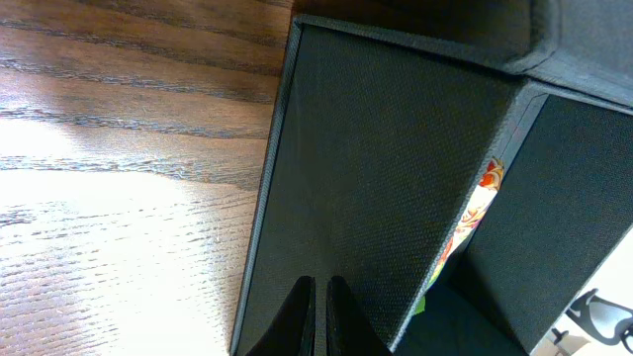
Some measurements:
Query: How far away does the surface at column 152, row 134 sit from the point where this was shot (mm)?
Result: 105 millimeters
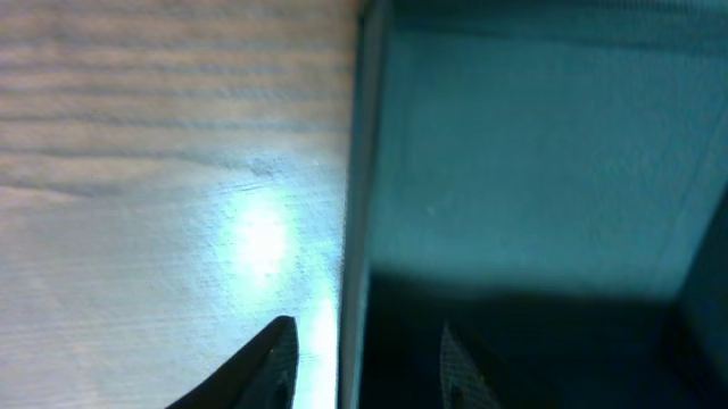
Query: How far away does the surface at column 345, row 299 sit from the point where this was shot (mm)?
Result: 209 millimeters
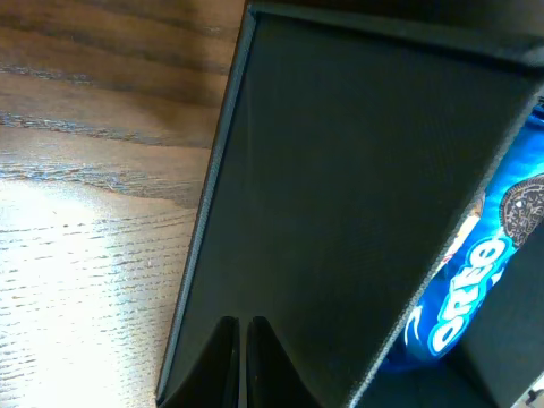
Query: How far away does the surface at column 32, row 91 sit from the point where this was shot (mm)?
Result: 88 millimeters
